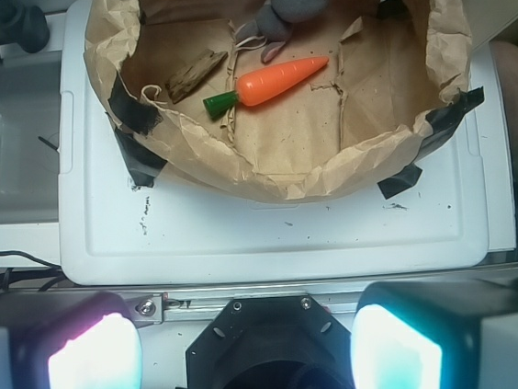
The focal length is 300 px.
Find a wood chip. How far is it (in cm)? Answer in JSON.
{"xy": [195, 75], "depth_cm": 28.2}
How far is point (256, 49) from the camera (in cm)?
29.9
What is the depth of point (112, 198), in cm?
29.1
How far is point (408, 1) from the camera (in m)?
0.236
